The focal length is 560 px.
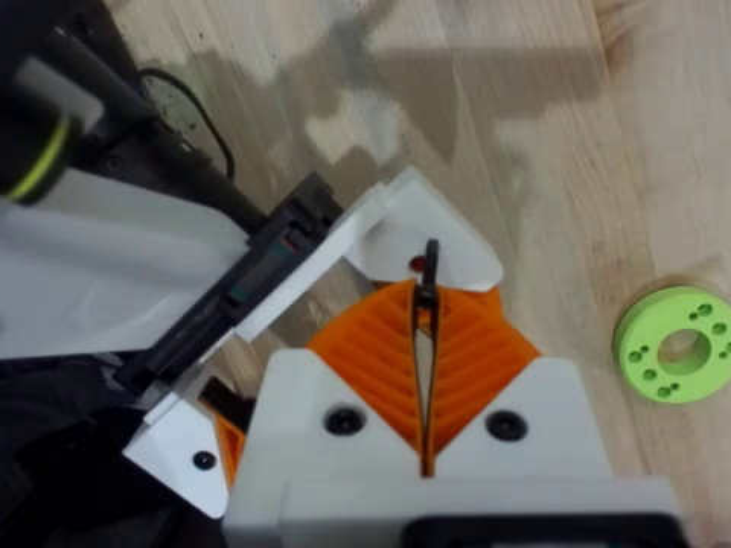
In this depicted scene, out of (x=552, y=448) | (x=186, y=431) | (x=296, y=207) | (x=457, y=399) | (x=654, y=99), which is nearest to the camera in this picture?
(x=552, y=448)

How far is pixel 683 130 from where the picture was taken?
13.62 inches

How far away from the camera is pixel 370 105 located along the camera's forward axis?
360 millimetres

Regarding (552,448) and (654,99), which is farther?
(654,99)

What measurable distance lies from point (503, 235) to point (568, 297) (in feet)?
0.226

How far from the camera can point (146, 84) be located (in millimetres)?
368

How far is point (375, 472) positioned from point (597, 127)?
1.002 ft

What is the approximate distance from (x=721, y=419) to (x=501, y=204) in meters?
0.253

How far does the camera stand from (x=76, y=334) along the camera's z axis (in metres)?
0.165

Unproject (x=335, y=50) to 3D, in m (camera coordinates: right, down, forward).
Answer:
(-0.018, -0.140, 0.350)

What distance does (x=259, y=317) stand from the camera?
19.8 cm

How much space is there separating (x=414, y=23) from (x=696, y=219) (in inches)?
9.09

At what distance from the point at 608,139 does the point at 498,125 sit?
7.3 centimetres

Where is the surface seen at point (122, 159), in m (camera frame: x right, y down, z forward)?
(-0.083, -0.039, 0.197)

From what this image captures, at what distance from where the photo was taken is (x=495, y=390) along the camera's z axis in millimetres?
153

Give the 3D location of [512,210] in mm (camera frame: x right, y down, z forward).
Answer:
(101, -44, 376)

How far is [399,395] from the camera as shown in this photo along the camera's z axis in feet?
0.483

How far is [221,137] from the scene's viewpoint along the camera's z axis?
1.236 ft

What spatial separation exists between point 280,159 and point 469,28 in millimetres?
148

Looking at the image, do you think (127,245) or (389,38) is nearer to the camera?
(127,245)

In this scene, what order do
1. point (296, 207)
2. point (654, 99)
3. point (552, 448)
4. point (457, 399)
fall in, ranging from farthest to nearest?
1. point (654, 99)
2. point (296, 207)
3. point (457, 399)
4. point (552, 448)

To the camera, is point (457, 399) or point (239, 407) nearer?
point (457, 399)

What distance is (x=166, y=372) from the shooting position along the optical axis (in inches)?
8.68
